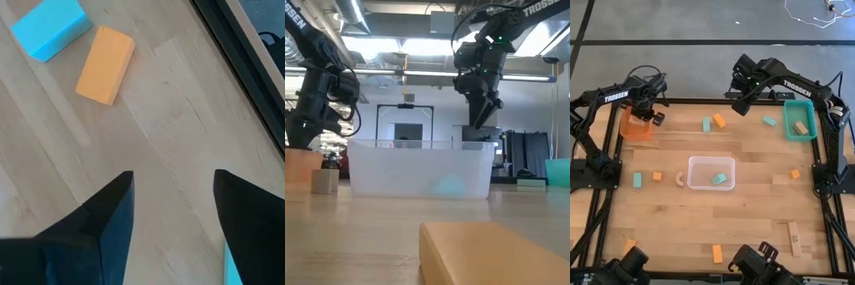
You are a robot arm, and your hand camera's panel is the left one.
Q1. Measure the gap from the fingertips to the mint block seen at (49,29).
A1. 18.5cm

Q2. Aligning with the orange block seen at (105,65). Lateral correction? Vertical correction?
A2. 4.6cm left, 4.0cm up

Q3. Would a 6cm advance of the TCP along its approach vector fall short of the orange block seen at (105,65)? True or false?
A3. true

